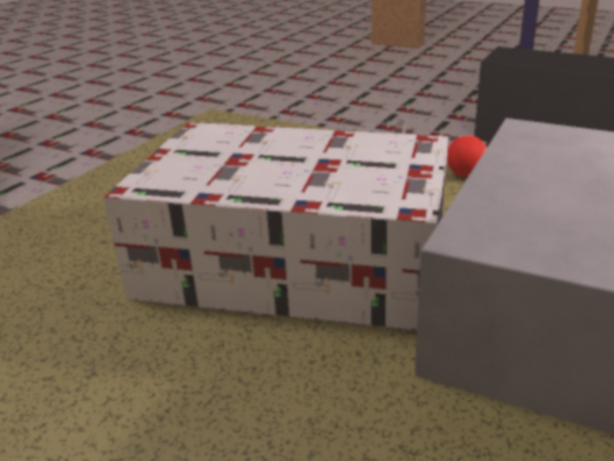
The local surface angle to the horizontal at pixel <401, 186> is 0°.
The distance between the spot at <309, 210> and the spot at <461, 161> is 10.5in.
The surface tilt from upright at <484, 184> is 90°.
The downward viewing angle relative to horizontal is 30°.
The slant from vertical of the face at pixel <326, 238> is 0°.
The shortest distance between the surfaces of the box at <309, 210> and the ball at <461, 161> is 3.8in.
